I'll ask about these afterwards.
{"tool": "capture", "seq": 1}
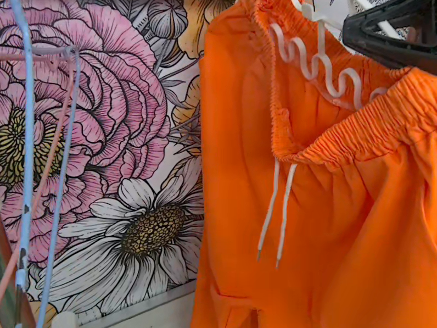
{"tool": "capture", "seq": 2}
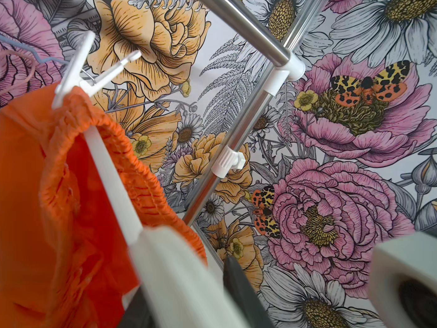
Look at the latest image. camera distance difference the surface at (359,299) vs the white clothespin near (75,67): 45.0 cm
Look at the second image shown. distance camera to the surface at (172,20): 40.1 cm
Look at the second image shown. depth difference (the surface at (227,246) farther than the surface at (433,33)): 31.8 cm
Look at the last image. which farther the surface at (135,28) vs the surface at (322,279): the surface at (322,279)
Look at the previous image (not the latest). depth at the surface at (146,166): 58.3 cm
